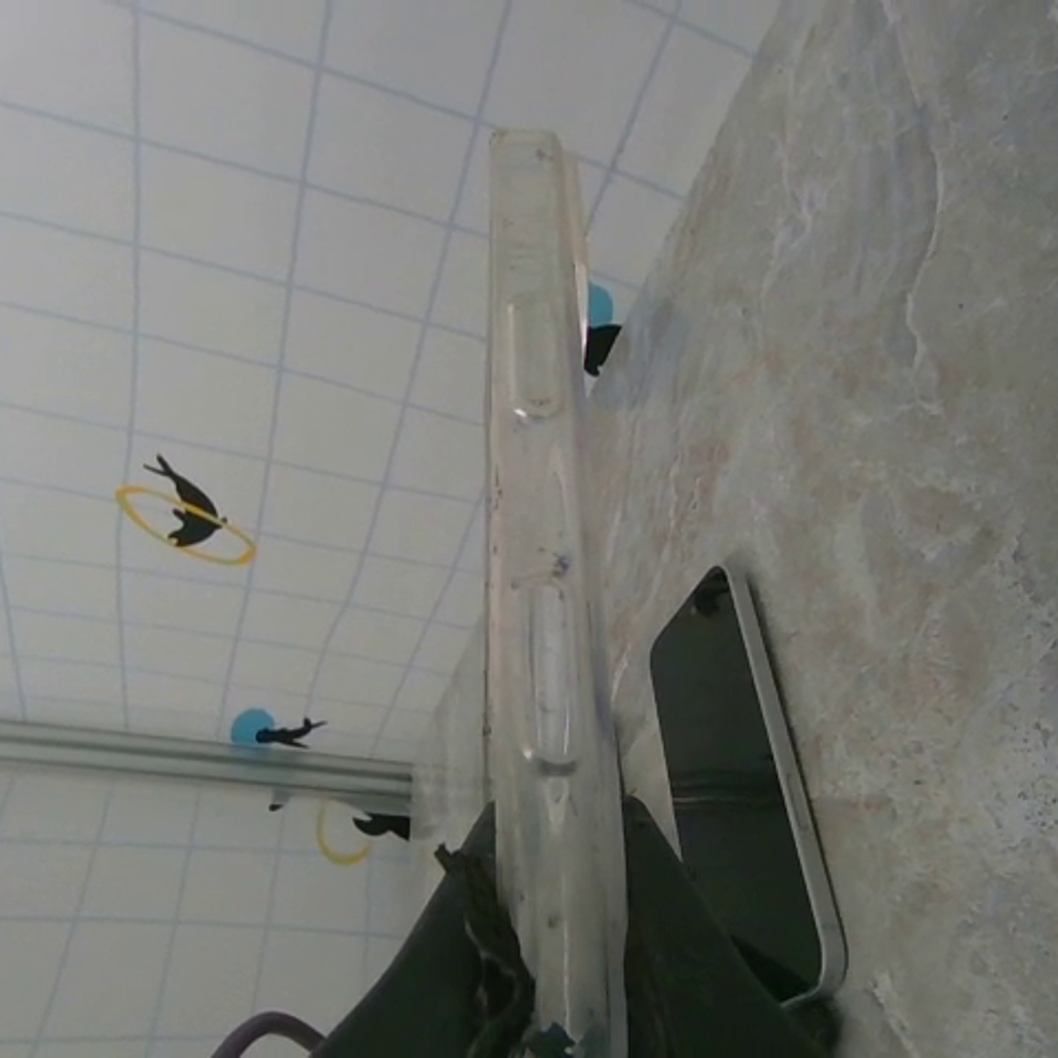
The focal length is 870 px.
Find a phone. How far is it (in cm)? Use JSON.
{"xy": [748, 838], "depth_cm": 27.7}
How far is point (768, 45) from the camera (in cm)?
38.9
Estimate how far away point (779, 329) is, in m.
0.34
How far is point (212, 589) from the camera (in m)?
0.70
